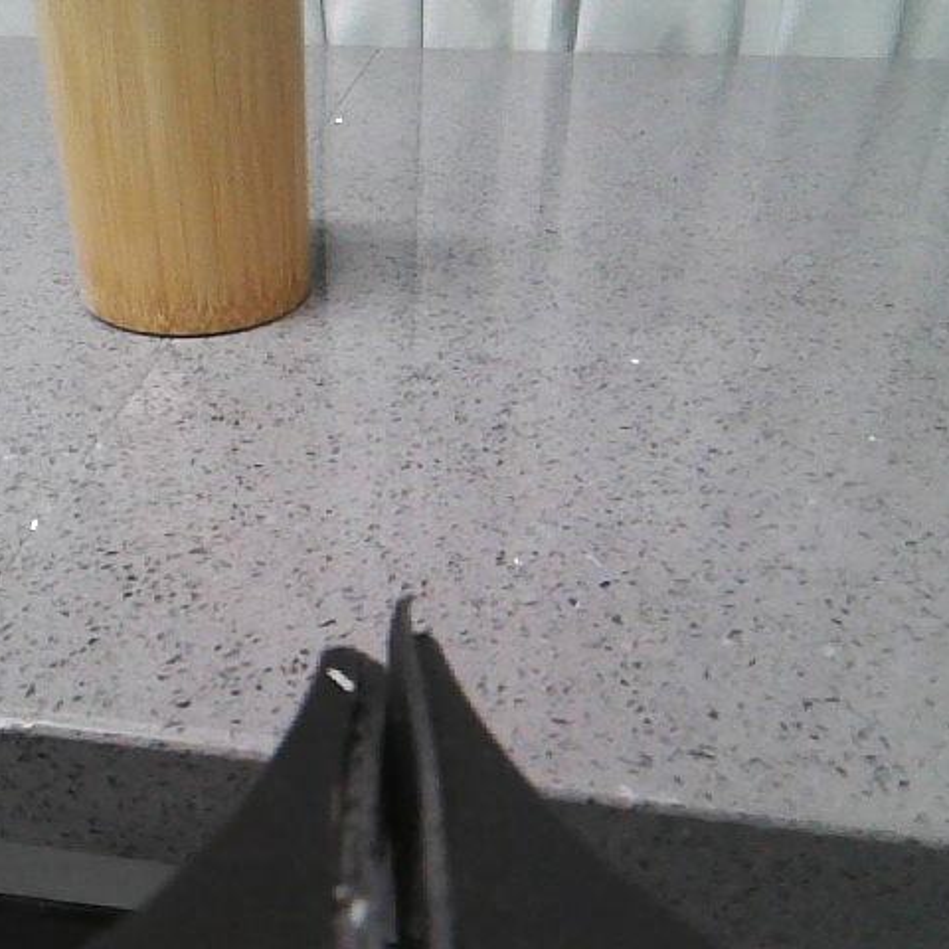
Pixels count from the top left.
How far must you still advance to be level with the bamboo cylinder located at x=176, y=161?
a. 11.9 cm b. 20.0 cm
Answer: b.
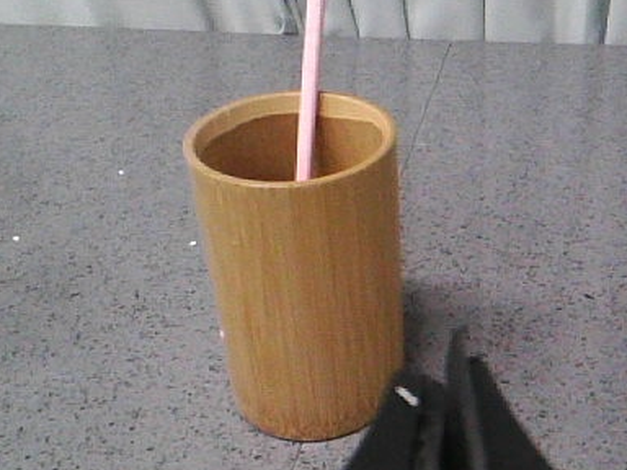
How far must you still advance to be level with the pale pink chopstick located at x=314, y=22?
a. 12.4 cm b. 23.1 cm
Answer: b.
